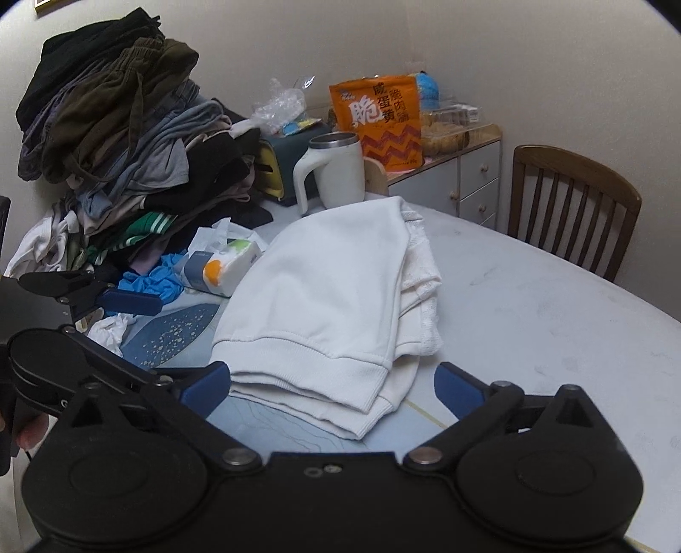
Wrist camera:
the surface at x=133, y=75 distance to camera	30.5 centimetres.
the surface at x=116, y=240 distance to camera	42.1 centimetres.
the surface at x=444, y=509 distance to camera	4.3 centimetres.
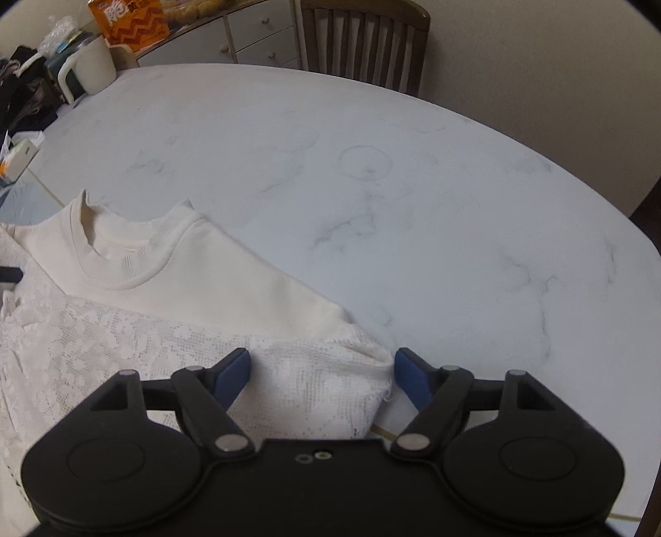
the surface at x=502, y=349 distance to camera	16.8 centimetres.
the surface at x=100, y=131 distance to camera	33.9 centimetres.
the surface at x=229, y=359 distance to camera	11.8 centimetres.
